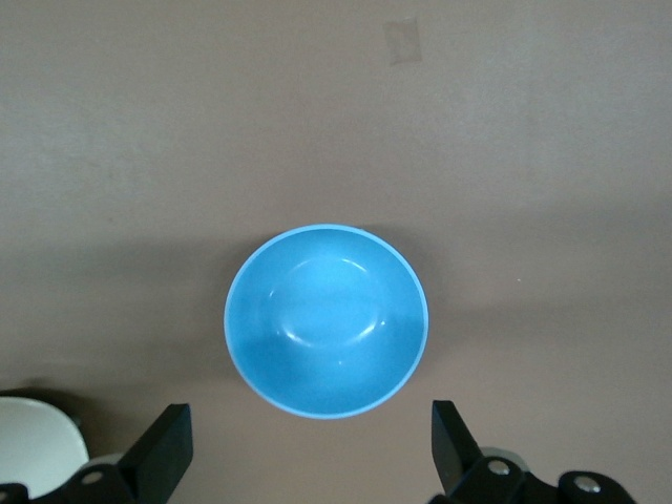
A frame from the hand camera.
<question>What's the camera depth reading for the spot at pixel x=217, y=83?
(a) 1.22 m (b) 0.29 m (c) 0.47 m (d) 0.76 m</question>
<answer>b</answer>
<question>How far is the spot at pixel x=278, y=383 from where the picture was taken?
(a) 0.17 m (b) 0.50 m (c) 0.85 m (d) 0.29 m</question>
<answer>d</answer>
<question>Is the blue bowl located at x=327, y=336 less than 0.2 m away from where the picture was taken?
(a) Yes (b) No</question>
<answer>b</answer>
